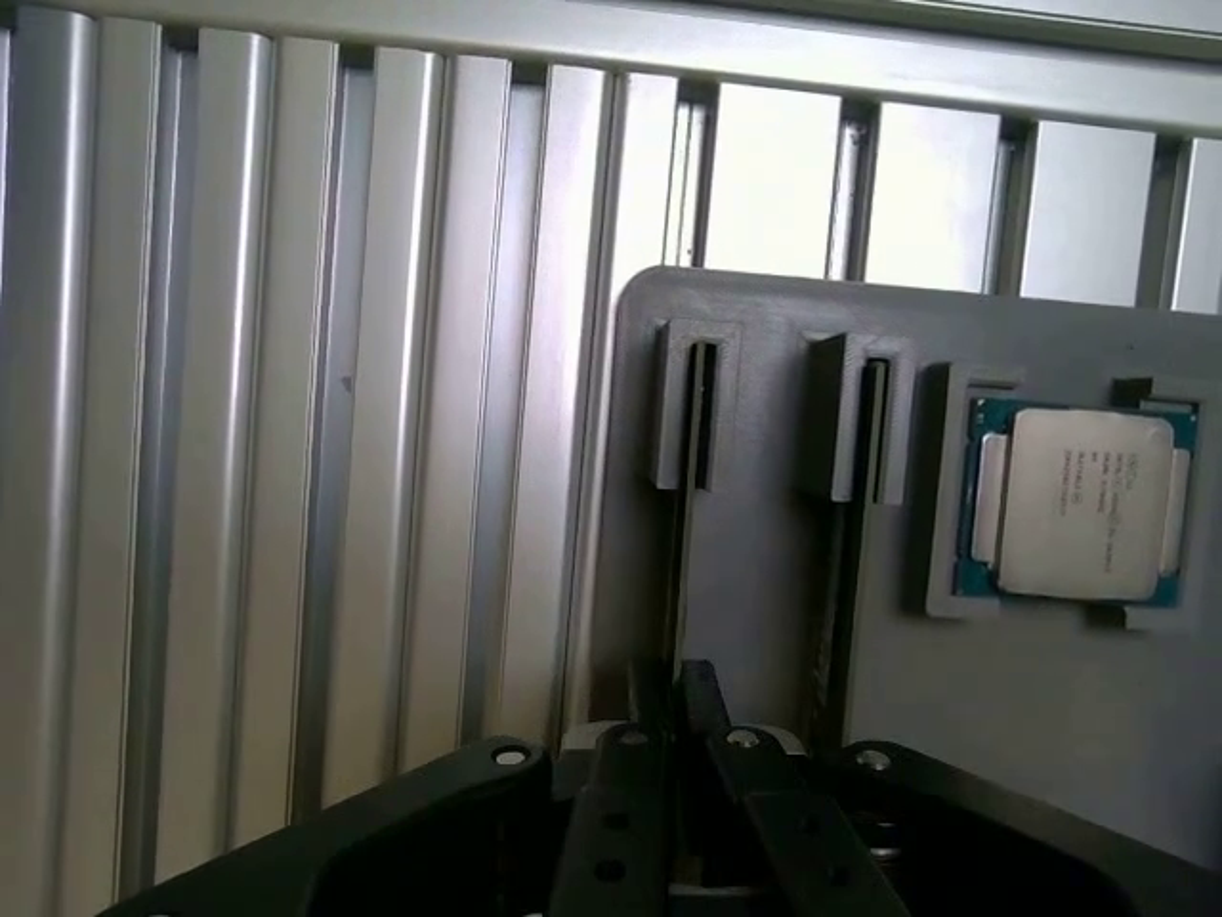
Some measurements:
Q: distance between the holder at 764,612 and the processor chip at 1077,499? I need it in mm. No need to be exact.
Approximately 73 mm.

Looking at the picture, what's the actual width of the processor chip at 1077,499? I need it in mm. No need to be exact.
Approximately 51 mm.

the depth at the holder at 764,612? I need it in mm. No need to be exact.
Approximately 177 mm.

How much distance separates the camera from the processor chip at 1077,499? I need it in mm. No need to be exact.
Approximately 164 mm.

